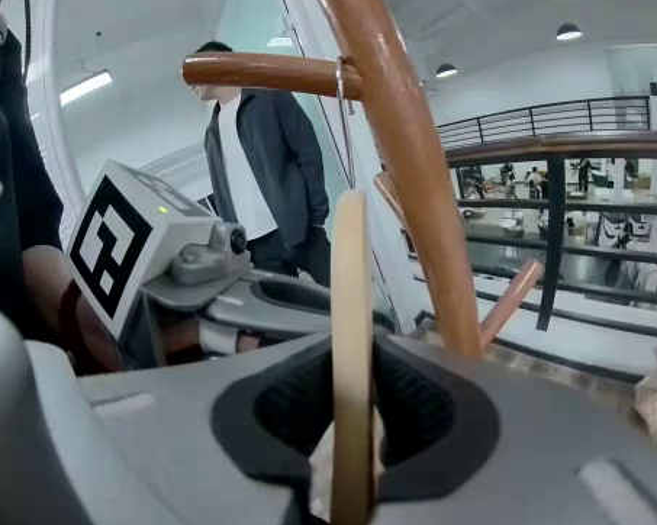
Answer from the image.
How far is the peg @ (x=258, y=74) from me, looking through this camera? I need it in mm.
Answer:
About 79 millimetres from the camera.
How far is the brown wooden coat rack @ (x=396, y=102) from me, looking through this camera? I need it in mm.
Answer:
About 84 millimetres from the camera.
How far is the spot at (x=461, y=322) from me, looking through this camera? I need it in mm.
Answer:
About 147 millimetres from the camera.
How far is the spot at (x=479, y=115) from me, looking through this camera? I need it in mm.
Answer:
About 4464 millimetres from the camera.
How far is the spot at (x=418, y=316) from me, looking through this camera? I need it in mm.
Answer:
About 1380 millimetres from the camera.
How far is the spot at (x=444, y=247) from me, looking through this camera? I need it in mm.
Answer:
About 120 millimetres from the camera.
